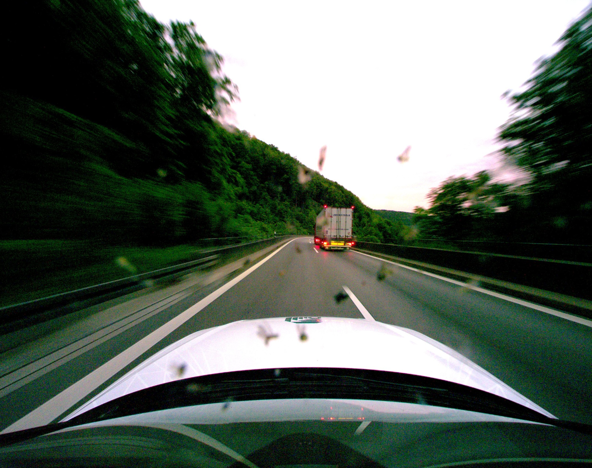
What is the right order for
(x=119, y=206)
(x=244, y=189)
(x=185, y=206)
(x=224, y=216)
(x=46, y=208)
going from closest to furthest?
(x=46, y=208)
(x=119, y=206)
(x=185, y=206)
(x=224, y=216)
(x=244, y=189)

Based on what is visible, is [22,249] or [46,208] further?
[46,208]

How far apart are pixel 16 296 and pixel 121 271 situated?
2.09m

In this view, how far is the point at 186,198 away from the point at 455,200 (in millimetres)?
27280

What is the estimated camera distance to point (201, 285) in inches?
257

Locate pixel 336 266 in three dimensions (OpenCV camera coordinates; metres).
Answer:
(1.71, 1.57, 10.46)

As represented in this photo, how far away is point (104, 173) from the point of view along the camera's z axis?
9.83 metres

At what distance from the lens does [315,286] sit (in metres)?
6.42

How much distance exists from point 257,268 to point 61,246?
599 centimetres

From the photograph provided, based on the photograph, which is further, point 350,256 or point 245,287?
point 350,256

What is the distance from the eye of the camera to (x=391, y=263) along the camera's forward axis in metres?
11.7

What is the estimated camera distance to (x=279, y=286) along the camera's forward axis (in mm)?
6525

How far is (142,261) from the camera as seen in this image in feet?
23.8

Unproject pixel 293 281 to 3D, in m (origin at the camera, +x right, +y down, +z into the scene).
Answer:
(-0.21, 1.55, 7.11)

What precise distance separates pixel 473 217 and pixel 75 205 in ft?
117

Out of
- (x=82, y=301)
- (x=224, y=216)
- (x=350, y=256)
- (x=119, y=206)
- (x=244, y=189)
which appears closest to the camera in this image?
(x=82, y=301)

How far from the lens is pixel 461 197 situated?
25.6 m

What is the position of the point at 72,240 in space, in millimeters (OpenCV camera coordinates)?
(-6405, 227, 6242)

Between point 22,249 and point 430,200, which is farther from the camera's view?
point 430,200

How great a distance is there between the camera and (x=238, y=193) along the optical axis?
60.2 m

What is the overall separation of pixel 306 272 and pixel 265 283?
2359 mm

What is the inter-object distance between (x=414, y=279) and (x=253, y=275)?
18.3 ft

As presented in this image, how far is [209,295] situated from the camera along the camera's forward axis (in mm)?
5499
